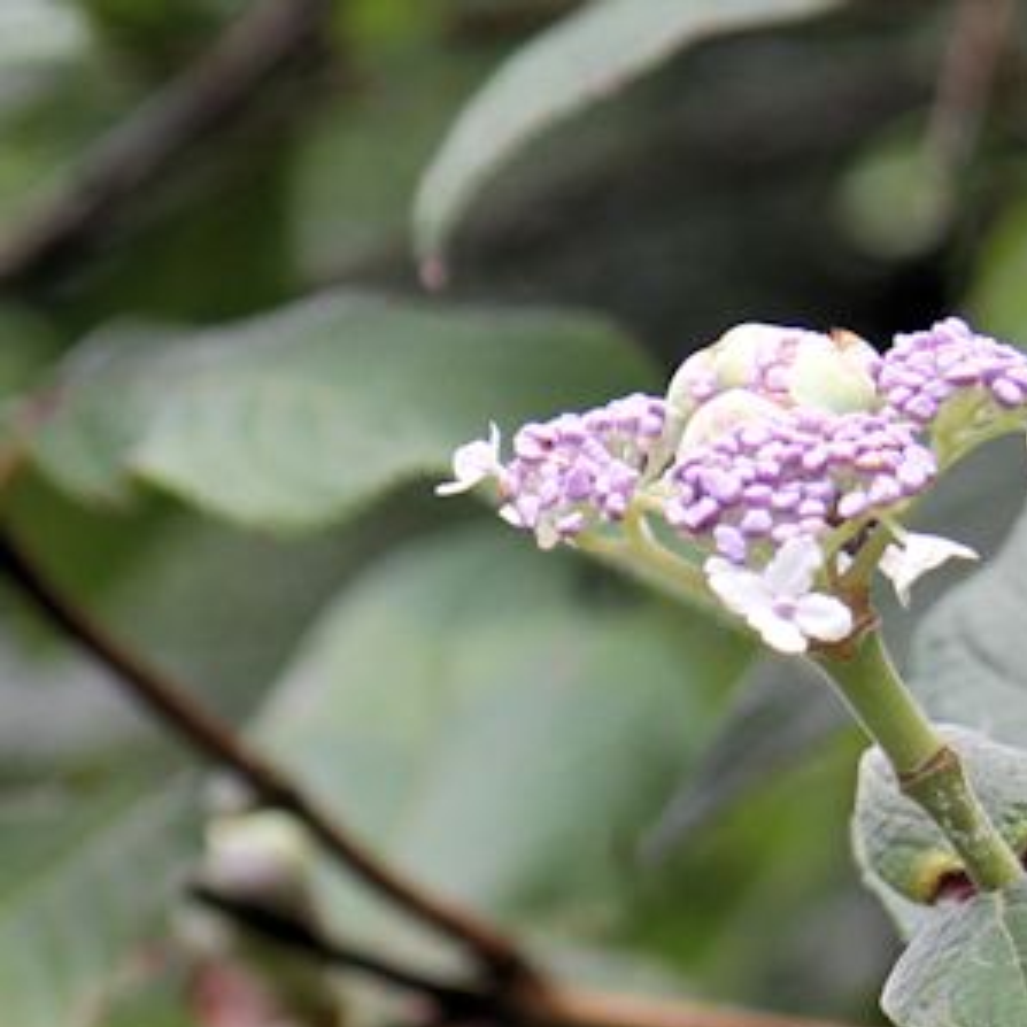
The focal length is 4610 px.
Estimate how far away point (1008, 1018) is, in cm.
59.1
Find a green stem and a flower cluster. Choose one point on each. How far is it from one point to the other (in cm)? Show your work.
Green stem: pixel (918, 756), depth: about 61.1 cm
Flower cluster: pixel (784, 463), depth: about 59.6 cm
Difference in the image plane: about 4.2 cm
Depth difference = 61.1 - 59.6 = 1.5 cm
Total distance = sqrt(difference in the image plane^2 + depth difference^2) = sqrt(4.2^2 + 1.5^2) = 4.5 cm
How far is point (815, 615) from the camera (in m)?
0.592
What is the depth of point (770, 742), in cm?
88.1
